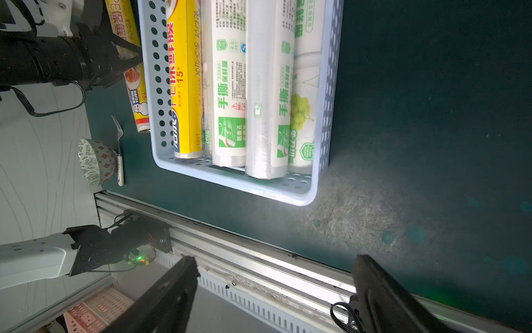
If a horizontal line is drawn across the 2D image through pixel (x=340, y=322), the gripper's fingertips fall above it.
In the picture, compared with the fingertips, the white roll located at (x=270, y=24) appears higher.
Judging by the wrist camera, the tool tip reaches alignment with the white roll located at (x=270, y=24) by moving up.
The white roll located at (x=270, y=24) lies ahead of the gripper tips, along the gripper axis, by 135 mm.
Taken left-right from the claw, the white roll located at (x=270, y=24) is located 5 mm left.
